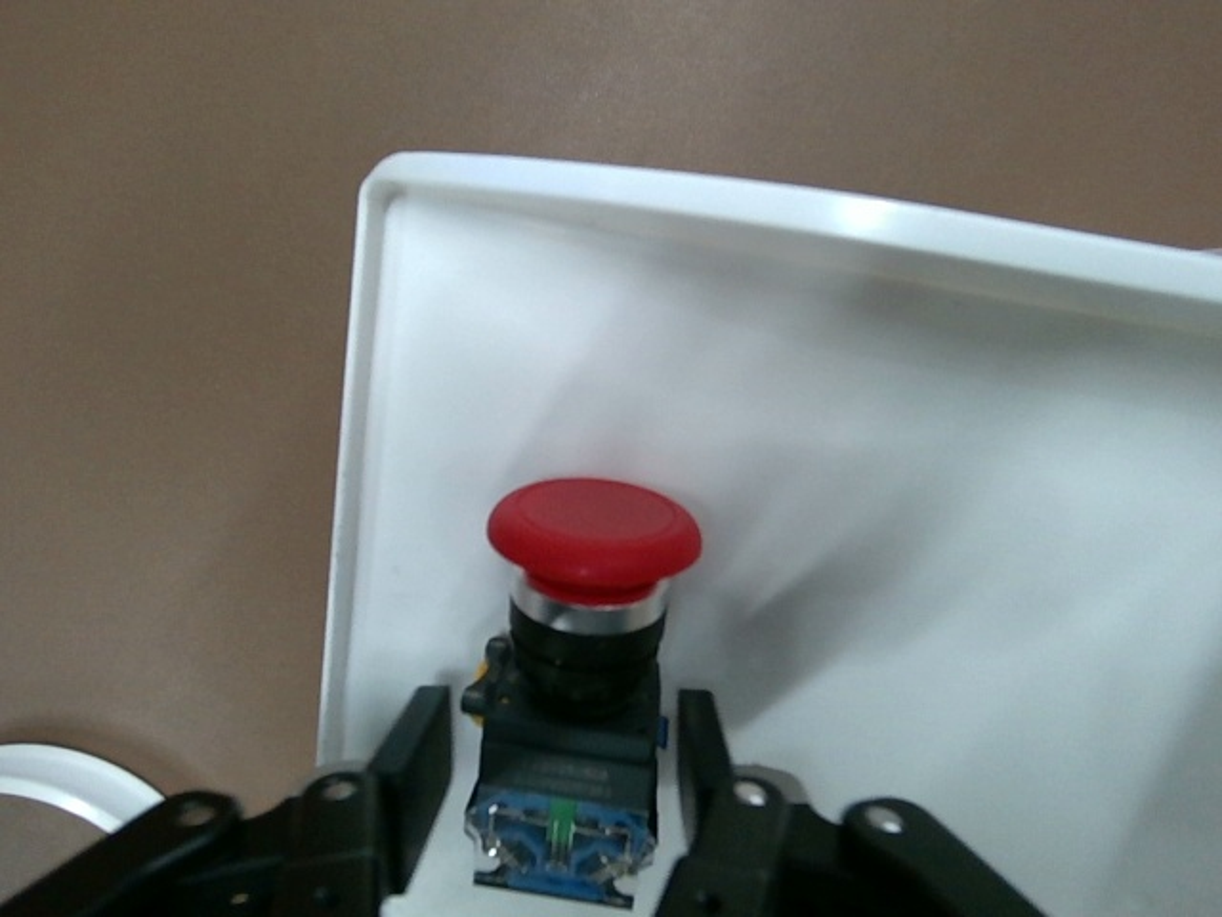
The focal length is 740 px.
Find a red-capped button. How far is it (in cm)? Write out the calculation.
Location: (592, 539)
Opposite edges: (491, 541), (699, 541)
Apparent span = 699 − 491 = 208 px
Physical span ≈ 3.8 cm
Distance from the camera = focal length × physical span ÷ apparent span = 740 × 3.8 ÷ 208 = 13.5 cm
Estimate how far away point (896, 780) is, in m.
0.168
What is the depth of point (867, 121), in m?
0.265
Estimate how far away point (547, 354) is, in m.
0.149
